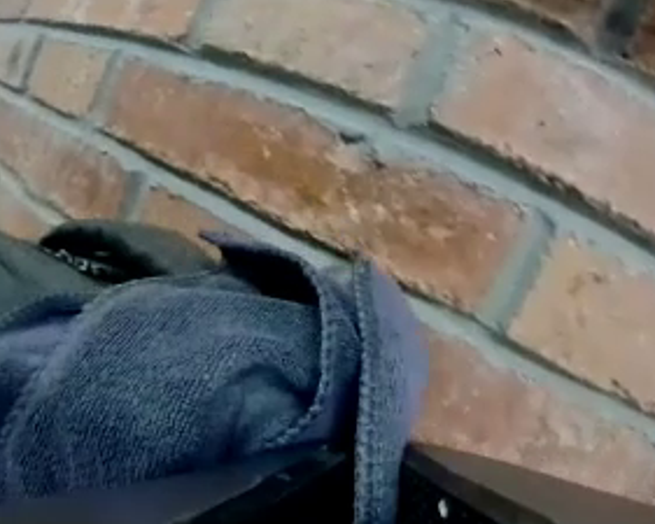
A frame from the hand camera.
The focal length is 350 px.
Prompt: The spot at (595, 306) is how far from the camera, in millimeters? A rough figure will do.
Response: Estimated at 106 millimetres.

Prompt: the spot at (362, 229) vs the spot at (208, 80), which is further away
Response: The spot at (208, 80), by depth.

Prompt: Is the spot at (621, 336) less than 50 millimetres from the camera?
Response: No

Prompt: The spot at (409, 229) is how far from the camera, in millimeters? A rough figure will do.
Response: About 130 millimetres.

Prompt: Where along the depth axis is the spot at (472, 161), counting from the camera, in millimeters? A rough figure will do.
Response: Somewhere near 119 millimetres.

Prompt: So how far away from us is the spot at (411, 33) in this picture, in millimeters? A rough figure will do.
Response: 123 millimetres, roughly.

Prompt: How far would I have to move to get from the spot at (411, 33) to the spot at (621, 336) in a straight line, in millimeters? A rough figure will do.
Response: Looks like 143 millimetres.

